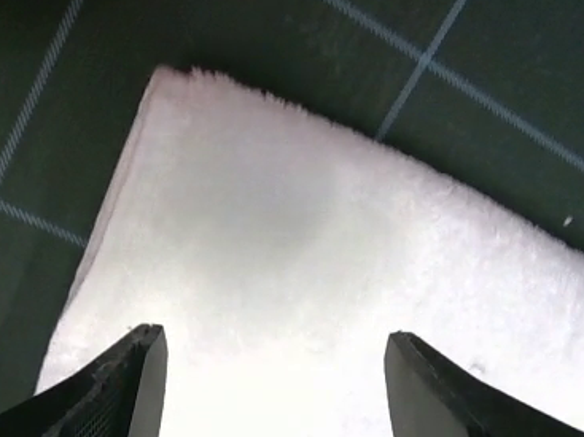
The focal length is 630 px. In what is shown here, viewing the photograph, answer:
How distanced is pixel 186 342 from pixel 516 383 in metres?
0.119

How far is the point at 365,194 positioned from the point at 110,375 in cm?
12.4

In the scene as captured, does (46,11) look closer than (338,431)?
Yes

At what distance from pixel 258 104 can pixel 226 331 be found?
0.254 ft

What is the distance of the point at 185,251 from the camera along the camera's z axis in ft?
0.682

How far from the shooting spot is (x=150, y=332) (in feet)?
0.453

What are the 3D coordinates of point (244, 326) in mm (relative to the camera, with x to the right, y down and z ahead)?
(-17, 38, 215)

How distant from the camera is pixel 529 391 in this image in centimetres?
22.2

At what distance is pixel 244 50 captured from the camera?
202mm

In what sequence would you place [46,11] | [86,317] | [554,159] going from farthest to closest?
[554,159] → [86,317] → [46,11]

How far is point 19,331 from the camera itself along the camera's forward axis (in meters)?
0.214

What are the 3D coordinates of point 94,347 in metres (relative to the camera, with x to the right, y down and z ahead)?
(-0.068, 0.045, 0.213)

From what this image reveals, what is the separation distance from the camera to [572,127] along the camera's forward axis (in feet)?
0.753

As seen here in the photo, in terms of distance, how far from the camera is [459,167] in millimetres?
226

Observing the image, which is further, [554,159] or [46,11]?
[554,159]

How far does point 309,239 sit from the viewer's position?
0.694 feet

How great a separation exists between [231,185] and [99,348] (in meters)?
0.074

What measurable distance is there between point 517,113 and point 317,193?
0.079 meters

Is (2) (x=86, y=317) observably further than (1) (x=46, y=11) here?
Yes

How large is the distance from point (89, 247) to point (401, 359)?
12.5 cm

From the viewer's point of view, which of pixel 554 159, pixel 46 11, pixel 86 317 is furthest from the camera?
pixel 554 159

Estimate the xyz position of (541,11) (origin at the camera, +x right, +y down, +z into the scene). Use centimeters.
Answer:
(8.4, -6.9, 21.5)

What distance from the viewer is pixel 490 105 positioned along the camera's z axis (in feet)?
0.727
